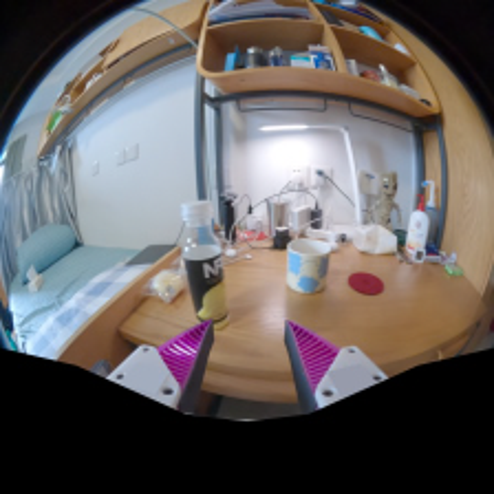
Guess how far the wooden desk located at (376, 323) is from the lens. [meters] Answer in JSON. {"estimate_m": 0.267}
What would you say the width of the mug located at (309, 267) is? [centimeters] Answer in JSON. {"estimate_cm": 8.0}
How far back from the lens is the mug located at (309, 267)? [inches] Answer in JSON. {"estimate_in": 13.9}
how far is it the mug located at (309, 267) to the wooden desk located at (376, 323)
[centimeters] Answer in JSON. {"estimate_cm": 17.1}
